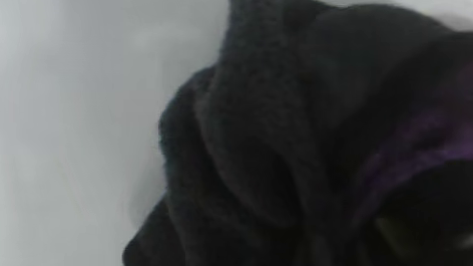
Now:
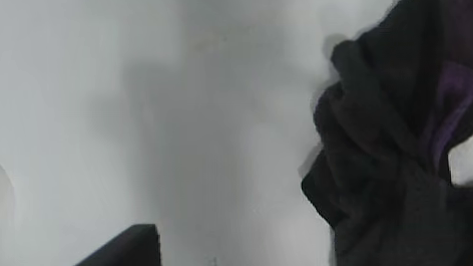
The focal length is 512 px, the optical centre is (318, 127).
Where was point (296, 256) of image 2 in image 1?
out of view
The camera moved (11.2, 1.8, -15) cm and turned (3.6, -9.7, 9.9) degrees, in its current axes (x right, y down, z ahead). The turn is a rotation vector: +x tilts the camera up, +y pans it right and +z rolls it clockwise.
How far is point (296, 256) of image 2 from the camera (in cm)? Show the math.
In image 1: out of view, so can't triangulate
Depth ≈ 24.9 cm
